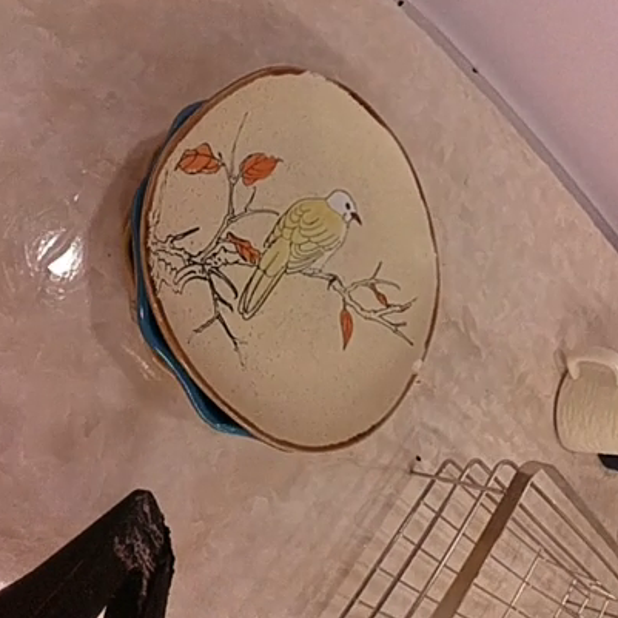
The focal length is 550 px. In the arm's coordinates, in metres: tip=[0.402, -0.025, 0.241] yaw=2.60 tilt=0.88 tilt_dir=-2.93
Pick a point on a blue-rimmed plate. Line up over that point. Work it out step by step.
Blue-rimmed plate: pixel (162, 352)
Going straight down, the gripper lands at: (112, 383)
Gap right in the picture ≈ 0.006 m
Gap up in the picture ≈ 0.023 m
Picture right, in the arm's axes = (cos(yaw), sin(yaw)) = (cos(2.60), sin(2.60)) = (-0.857, 0.516)
Picture up, in the arm's axes = (-sin(yaw), cos(yaw)) = (-0.516, -0.857)
Move = gap right · picture right + gap up · picture up = 0.006 · (-0.857, 0.516) + 0.023 · (-0.516, -0.857) = (-0.017, -0.017) m
New position = tip + move = (0.402, -0.025) + (-0.017, -0.017) = (0.385, -0.042) m
Distance to move = √((-0.017)² + (-0.017)²) = 0.024 m
Already lined up (within 0.02 m)? 0.024 ≥ 0.02, so no
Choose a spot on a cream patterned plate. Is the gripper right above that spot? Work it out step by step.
Cream patterned plate: pixel (296, 259)
Going straight down, the gripper lands at: (112, 383)
Gap right in the picture ≈ 0.084 m
Gap up in the picture ≈ 0.067 m
Picture right, in the arm's axes = (cos(yaw), sin(yaw)) = (cos(2.60), sin(2.60)) = (-0.857, 0.516)
Picture up, in the arm's axes = (-sin(yaw), cos(yaw)) = (-0.516, -0.857)
Move = gap right · picture right + gap up · picture up = 0.084 · (-0.857, 0.516) + 0.067 · (-0.516, -0.857) = (-0.107, -0.014) m
New position = tip + move = (0.402, -0.025) + (-0.107, -0.014) = (0.295, -0.039) m
Distance to move = √((-0.107)² + (-0.014)²) = 0.108 m
Lined up (within 0.02 m)? 0.108 ≥ 0.02, so no
